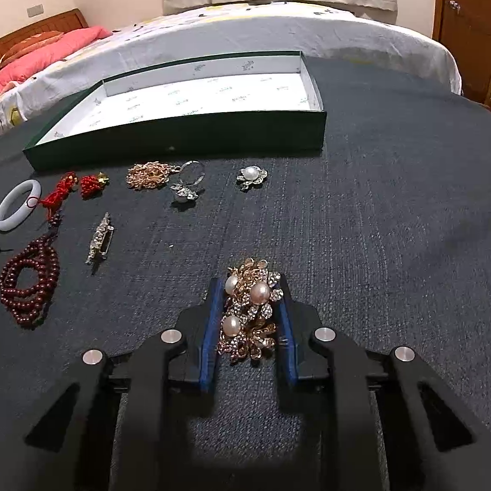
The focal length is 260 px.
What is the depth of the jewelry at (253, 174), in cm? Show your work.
True span: about 2.1 cm
Edges: (238, 182), (265, 170)
Span in pixels = sqrt((265 - 238)^2 + (182 - 170)^2) = 30 px
Depth = focal length * true span / span in pixels = 260 * 2.1 / 30 = 18.2 cm
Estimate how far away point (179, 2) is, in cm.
137.7
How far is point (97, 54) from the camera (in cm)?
52.8
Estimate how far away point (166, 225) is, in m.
0.165
